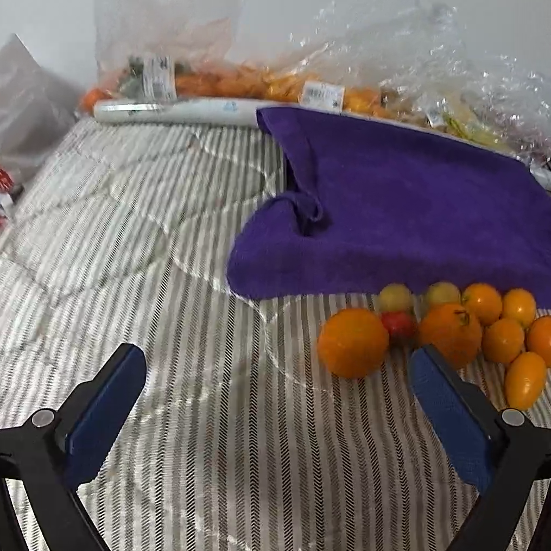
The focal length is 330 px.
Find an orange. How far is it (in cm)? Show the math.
Position in the image: (352, 341)
Edge pixels: (321, 360), (384, 327)
Span in the image = sqrt((384 - 321)^2 + (360 - 327)^2) = 71 px
True span ≈ 4.0 cm
Distance from the camera = focal length * true span / span in the image = 330 * 4.0 / 71 = 18.6 cm
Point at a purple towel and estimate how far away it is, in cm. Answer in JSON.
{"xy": [379, 206], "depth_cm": 29.0}
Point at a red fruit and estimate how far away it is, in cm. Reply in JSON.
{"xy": [400, 323], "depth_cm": 19.1}
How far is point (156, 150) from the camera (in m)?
0.325
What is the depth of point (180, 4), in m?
0.241
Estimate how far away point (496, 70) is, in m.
0.353
